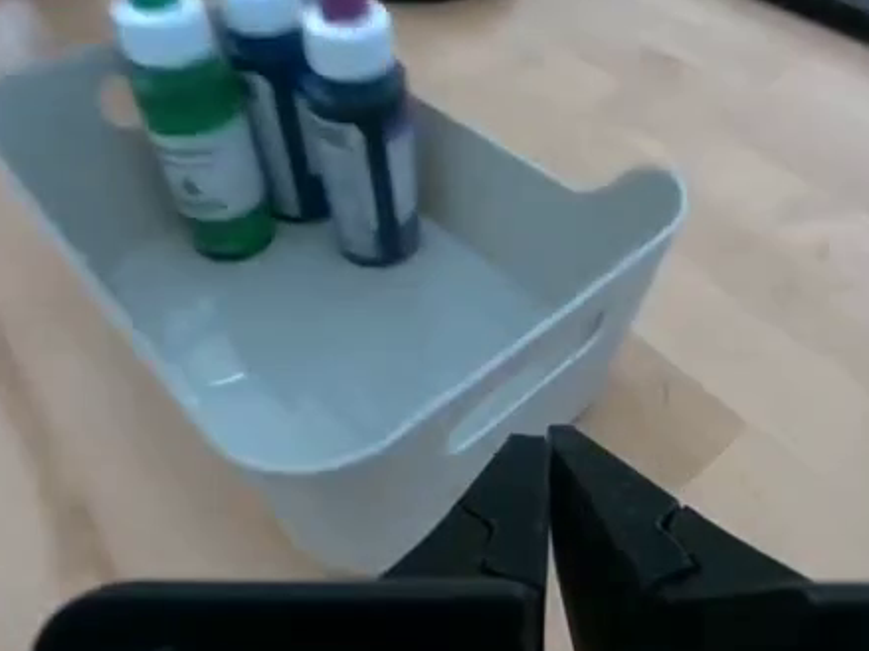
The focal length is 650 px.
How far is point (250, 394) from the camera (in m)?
0.222
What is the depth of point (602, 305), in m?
0.168
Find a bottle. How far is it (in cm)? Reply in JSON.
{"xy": [185, 80], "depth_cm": 20.5}
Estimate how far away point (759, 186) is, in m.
0.316
